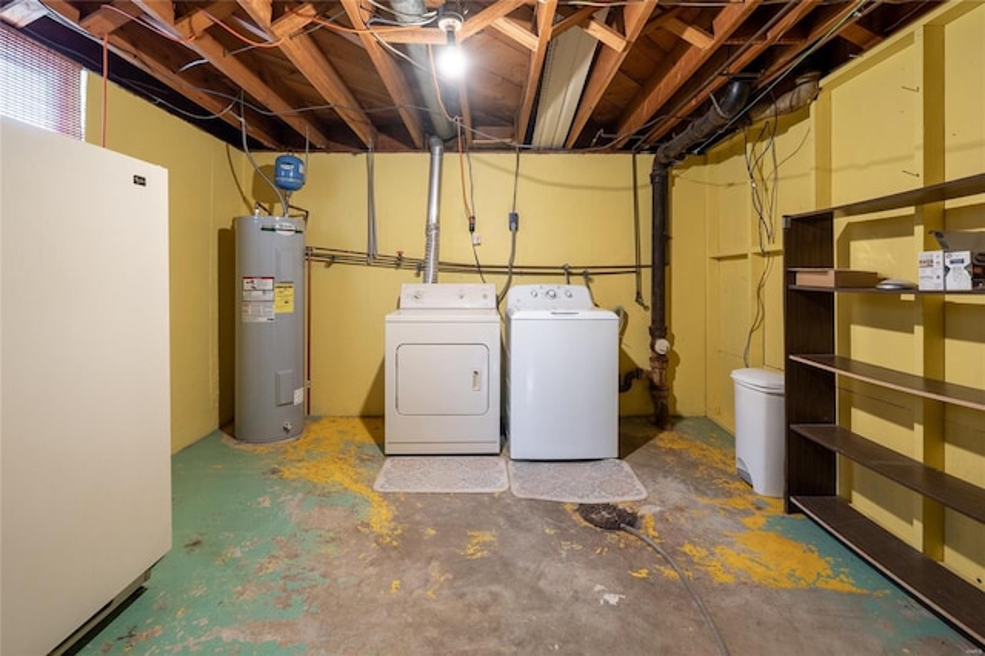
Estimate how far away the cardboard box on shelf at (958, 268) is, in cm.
136.6
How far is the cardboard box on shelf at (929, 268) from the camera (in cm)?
144.5
